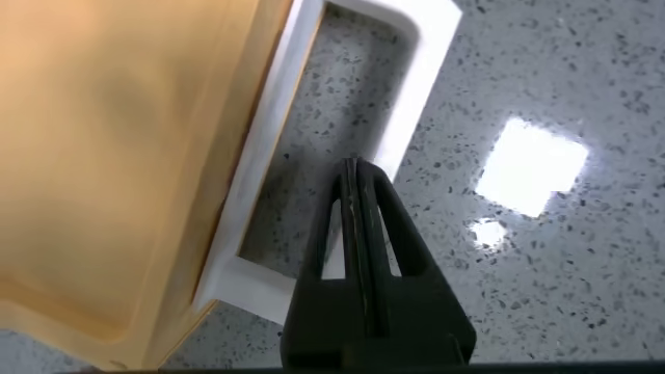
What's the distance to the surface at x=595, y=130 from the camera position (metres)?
approximately 0.157 m
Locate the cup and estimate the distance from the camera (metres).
not in frame
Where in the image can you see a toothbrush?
can't see any toothbrush
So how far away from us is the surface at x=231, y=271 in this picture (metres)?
approximately 0.140 m
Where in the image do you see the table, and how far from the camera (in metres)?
x=540, y=259, 0.167 m
